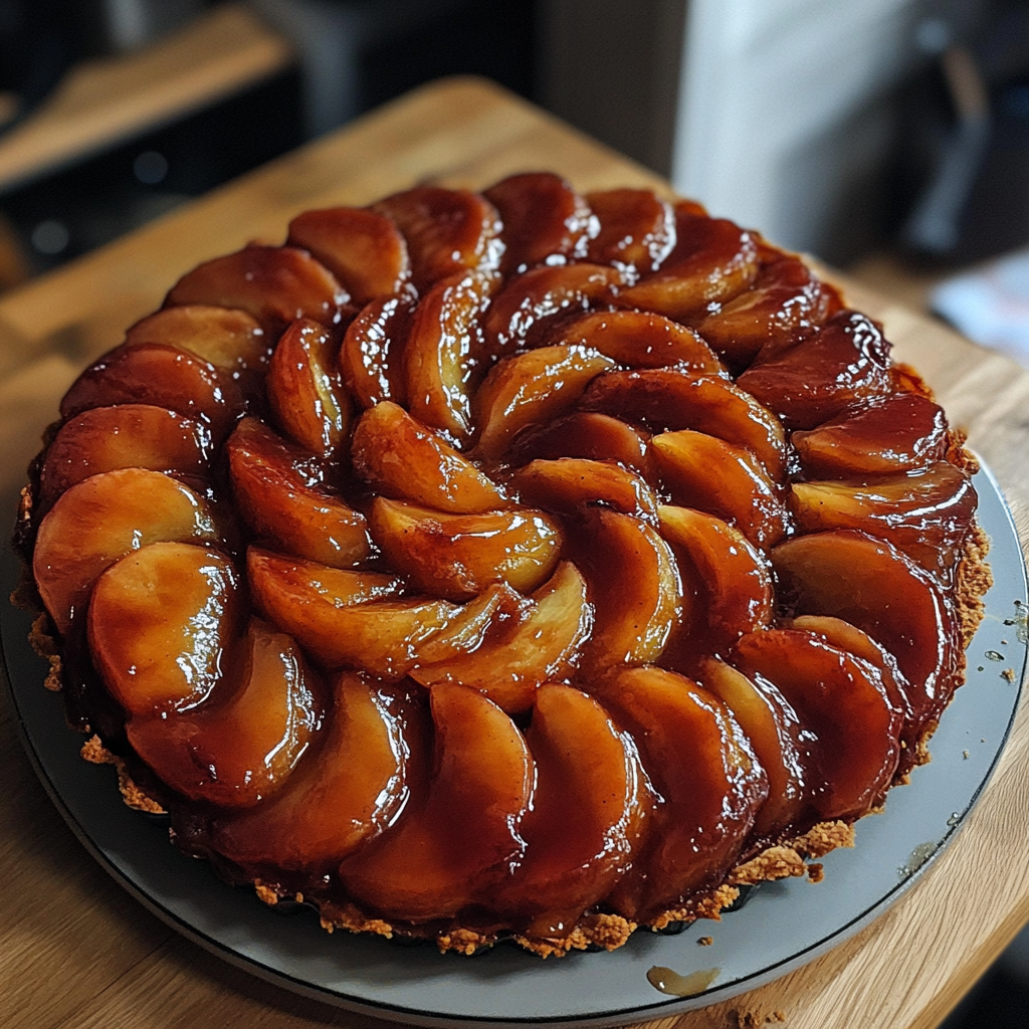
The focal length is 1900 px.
Question: How far does the caramelized apple slice seen at (684,784) lie from the point of view of this shot, in cm?
Answer: 49.0

Question: How far from the camera would you say the caramelized apple tart is, in cm?
Answer: 53.1

Question: Estimate depth: the spot at (494,478). Give it in cm.
Answer: 55.9

Question: Camera distance of the spot at (437,675), in cm?
Answer: 50.8

